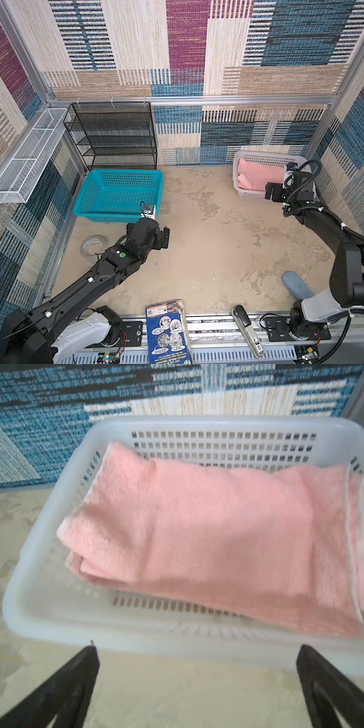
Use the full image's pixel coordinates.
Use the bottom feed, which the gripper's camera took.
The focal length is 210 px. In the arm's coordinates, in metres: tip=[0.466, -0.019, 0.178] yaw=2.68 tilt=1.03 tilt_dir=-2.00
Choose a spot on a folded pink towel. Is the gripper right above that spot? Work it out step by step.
Folded pink towel: at (209, 540)
Where the gripper would land: (204, 672)
Error right in the picture: about 0.011 m
Error up in the picture: about 0.134 m
Picture right, in the arm's axes = (cos(yaw), sin(yaw)) = (cos(2.68), sin(2.68)) = (-0.895, 0.445)
Picture up, in the arm's axes = (-sin(yaw), cos(yaw)) = (-0.445, -0.895)
Move = error right * picture right + error up * picture up = 0.011 * (-0.895, 0.445) + 0.134 * (-0.445, -0.895) = (-0.069, -0.115) m
Goal = tip + move = (0.466, -0.019) + (-0.069, -0.115) = (0.397, -0.134) m
Length of the move = sqrt((-0.069)^2 + (-0.115)^2) = 0.134 m
Lined up (within 0.02 m)? 0.134 >= 0.02, so no
